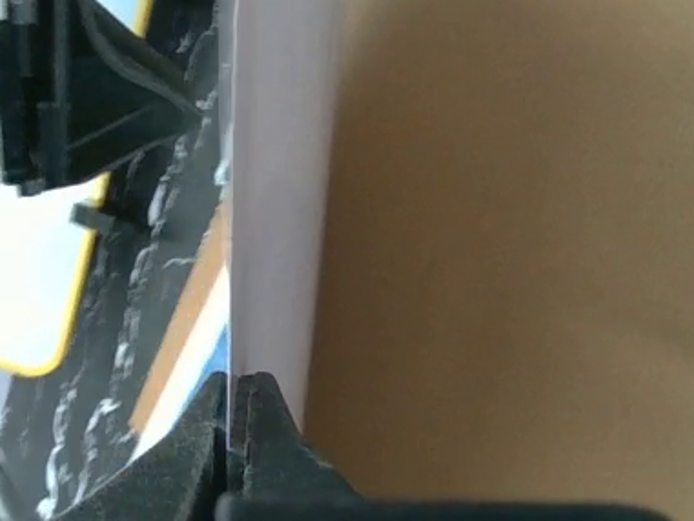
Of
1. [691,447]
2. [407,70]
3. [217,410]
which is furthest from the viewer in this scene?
[407,70]

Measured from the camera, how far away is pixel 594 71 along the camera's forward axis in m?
0.28

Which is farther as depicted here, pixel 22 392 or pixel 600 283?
pixel 22 392

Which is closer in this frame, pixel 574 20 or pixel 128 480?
pixel 128 480

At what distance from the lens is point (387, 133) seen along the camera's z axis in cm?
34.3

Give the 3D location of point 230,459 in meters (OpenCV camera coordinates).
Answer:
(-0.015, 0.025, 0.098)

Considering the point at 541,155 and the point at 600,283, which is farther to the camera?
the point at 541,155

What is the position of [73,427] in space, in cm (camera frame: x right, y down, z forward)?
(-19.5, 11.9, 54.2)

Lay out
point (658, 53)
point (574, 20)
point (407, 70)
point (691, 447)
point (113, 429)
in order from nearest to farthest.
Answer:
point (691, 447) → point (658, 53) → point (574, 20) → point (407, 70) → point (113, 429)

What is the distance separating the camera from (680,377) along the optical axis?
244 millimetres

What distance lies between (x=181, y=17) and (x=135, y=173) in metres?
0.10

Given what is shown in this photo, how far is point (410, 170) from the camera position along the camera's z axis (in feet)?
1.09

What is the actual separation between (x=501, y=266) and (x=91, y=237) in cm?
30.3

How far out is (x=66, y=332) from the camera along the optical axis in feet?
1.70

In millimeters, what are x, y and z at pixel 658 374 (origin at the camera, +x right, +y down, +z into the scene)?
(95, 35, 249)

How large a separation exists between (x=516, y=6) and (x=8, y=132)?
196mm

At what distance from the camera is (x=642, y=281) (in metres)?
0.26

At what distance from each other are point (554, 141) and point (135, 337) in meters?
0.30

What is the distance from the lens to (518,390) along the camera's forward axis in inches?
11.11

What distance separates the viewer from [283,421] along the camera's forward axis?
112 mm

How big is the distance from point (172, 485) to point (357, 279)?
26.1cm

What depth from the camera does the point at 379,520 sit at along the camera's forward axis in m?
0.03
